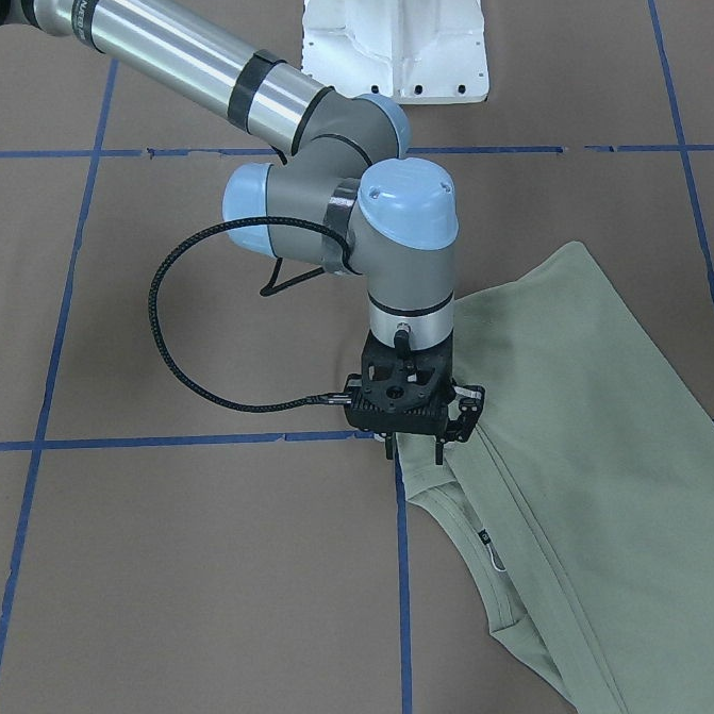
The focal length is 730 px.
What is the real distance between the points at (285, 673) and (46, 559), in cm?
27.6
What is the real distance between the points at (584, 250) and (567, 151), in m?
0.168
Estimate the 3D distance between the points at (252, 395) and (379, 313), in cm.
29.0
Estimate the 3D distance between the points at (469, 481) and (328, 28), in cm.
67.9
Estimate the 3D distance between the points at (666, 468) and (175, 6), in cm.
68.8
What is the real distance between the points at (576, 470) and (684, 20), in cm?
74.0
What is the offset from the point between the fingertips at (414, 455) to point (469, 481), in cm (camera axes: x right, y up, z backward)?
6.0, -3.1, -1.6
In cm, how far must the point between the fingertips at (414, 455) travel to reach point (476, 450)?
7.4
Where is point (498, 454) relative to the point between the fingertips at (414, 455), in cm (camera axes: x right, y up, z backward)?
9.2, -0.4, -2.9
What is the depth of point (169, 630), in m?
0.740
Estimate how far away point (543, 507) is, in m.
0.797
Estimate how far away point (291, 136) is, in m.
0.688
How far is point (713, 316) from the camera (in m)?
0.919
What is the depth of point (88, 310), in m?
0.880
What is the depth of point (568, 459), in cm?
81.7
